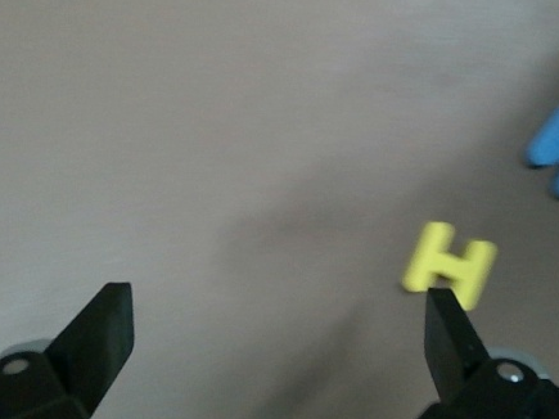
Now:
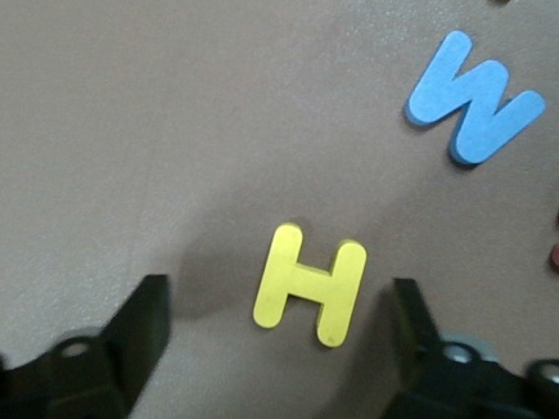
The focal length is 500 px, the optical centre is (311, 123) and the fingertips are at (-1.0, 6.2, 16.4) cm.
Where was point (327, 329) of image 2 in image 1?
[460, 298]
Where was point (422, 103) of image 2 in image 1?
[539, 151]
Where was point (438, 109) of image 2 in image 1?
[551, 158]
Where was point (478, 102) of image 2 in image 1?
out of view
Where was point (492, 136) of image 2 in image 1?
out of view
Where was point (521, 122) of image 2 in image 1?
out of view
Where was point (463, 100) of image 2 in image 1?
out of view
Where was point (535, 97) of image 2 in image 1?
out of view
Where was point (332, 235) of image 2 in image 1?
[466, 234]
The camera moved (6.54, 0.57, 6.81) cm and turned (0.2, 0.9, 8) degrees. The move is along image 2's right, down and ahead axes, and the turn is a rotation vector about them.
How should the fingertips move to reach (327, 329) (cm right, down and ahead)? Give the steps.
Same point in image 1: (460, 298)
Lens distortion: small
With the camera's turn undone = (460, 298) rotated by (-0.2, -0.9, -8) degrees = (475, 277)
Shift in x = 475 − 327 = 148 px
Pixels from centre = 475 − 311 = 164 px
Depth = (focal length × move right − pixels from centre × move ahead) / shift = (500 × 6.54 − 164 × 6.81) / 148 = (3270 − 1116.84) / 148 = 2153.16 / 148 = 14.5 cm
Right of the camera = (x − centre x) × depth / focal length = (327 − 311) × 14.5 / 500 = 0.5 cm
Down from the camera = (y − centre y) × depth / focal length = (329 − 123) × 14.5 / 500 = 6.0 cm
From the fingertips = (right, down, depth) − fingertips = (0.5, 6.0, 14.5) − (-1.0, 6.2, 16.4) = (1.5, -0.2, -1.9) cm
Between the fingers? yes
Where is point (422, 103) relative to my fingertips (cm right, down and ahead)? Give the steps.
Same point in image 1: (539, 151)
Lens distortion: small
With the camera's turn undone = (539, 151) rotated by (-0.2, -0.9, -8) degrees = (531, 121)
Shift in x = 531 − 422 = 109 px
Pixels from centre = 531 − 311 = 220 px
Depth = (focal length × move right − pixels from centre × move ahead) / shift = (500 × 6.54 − 220 × 6.81) / 109 = (3270 − 1498.2) / 109 = 1771.8 / 109 = 16.3 cm
Right of the camera = (x − centre x) × depth / focal length = (422 − 311) × 16.3 / 500 = 3.6 cm
Down from the camera = (y − centre y) × depth / focal length = (103 − 123) × 16.3 / 500 = -0.7 cm
From the fingertips = (right, down, depth) − fingertips = (3.6, -0.7, 16.3) − (-1.0, 6.2, 16.4) = (4.6, -6.9, -0.1) cm
Between the fingers? no
